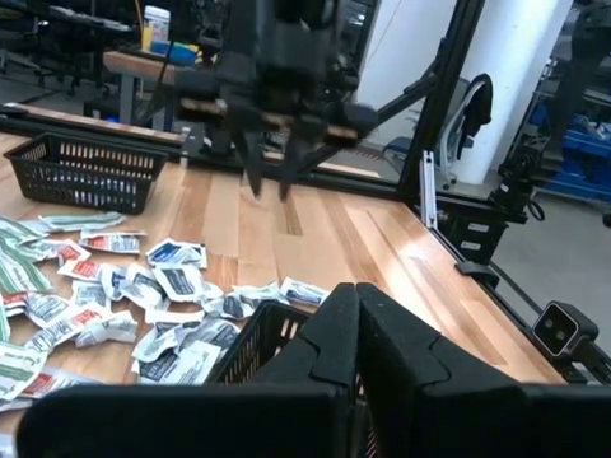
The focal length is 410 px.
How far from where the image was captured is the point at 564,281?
266.1cm

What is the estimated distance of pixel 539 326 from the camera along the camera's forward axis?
43.1 centimetres

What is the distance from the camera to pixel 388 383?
0.073m

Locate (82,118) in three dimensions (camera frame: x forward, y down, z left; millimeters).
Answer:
(785, -207, 419)

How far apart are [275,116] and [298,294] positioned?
0.174 m

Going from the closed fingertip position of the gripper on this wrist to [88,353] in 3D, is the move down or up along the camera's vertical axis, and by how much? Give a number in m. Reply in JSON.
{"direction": "down", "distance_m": 0.068}

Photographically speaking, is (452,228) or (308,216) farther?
(452,228)

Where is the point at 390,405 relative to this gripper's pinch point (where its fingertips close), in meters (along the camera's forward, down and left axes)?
(-0.036, 0.011, -0.001)

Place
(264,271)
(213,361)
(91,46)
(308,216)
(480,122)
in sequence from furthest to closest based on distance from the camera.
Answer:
(91,46), (480,122), (308,216), (264,271), (213,361)

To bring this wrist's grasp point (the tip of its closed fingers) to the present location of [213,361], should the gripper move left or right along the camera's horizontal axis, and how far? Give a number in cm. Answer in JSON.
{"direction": "left", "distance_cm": 8.0}

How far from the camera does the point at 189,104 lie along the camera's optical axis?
367mm

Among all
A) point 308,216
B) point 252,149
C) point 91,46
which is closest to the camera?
point 252,149

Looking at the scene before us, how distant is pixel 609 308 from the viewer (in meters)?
2.452

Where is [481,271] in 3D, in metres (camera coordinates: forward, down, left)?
(0.558, 0.059, -0.243)

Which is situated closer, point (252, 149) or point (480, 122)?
point (252, 149)

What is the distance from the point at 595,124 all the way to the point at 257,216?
4668 mm

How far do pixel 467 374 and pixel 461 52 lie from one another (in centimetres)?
72.6

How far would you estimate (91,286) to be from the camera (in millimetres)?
356

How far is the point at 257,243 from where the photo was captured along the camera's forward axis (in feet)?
1.658

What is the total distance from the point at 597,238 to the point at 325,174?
13.157ft

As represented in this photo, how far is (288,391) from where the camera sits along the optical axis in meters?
0.035

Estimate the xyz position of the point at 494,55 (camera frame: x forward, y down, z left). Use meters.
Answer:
(3.338, -1.434, -1.560)

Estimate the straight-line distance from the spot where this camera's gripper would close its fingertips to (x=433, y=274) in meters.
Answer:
0.460

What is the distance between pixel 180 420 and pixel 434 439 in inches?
1.36

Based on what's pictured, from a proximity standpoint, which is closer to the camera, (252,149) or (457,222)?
(252,149)

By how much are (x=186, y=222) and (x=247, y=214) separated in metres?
0.093

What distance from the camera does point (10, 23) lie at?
11.827ft
